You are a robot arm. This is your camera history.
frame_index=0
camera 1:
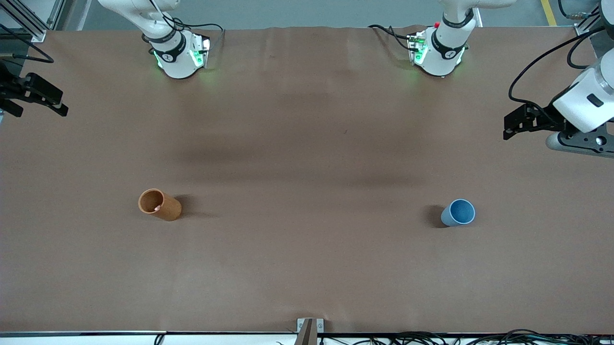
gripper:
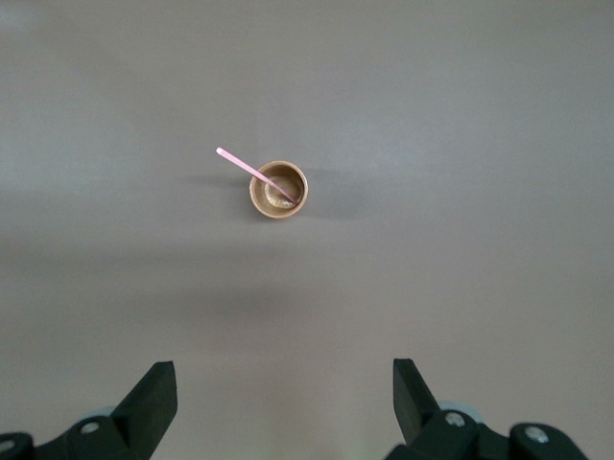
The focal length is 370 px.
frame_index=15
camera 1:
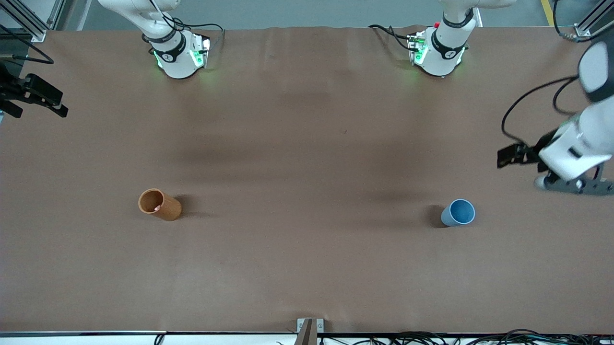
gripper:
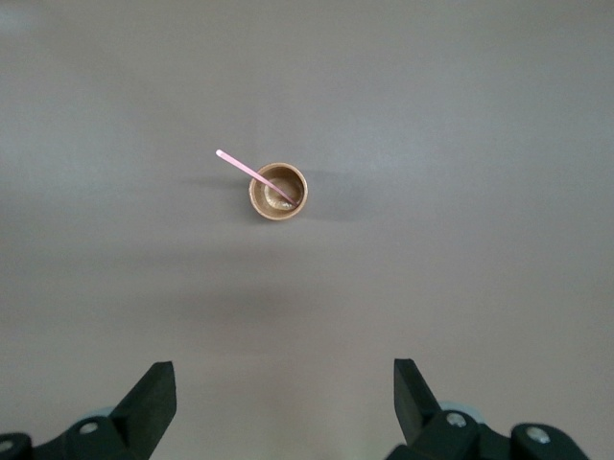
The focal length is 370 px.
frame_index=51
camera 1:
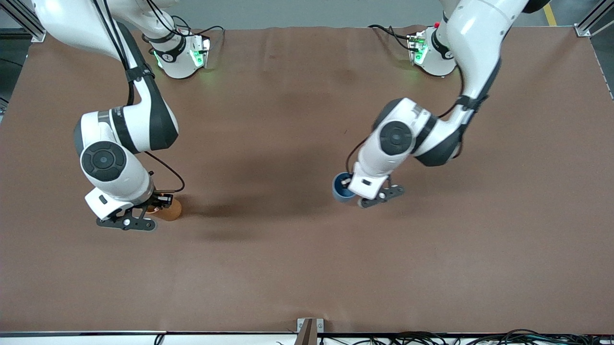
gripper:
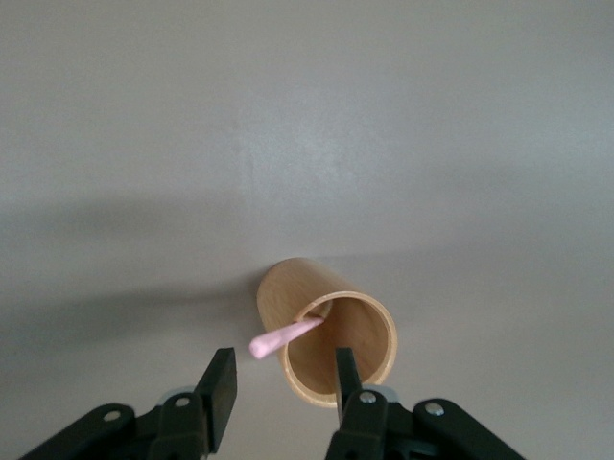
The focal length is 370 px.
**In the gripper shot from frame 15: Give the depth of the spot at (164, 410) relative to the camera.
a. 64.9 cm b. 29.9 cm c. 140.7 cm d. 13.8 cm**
d. 13.8 cm

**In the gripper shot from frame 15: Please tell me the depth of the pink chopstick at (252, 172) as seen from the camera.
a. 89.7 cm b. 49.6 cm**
b. 49.6 cm

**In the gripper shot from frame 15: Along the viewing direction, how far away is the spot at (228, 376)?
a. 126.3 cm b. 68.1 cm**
b. 68.1 cm

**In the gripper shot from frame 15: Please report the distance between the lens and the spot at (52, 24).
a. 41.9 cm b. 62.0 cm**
b. 62.0 cm

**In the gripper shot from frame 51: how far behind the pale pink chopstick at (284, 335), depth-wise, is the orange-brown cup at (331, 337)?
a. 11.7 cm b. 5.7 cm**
a. 11.7 cm

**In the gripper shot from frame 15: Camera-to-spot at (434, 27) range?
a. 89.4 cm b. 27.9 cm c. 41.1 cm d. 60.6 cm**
d. 60.6 cm

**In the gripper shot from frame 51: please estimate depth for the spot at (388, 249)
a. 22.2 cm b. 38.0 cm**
b. 38.0 cm

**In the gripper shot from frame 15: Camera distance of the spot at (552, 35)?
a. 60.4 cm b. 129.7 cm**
a. 60.4 cm

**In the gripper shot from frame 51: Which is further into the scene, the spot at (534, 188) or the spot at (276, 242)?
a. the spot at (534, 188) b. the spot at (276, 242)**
a. the spot at (534, 188)

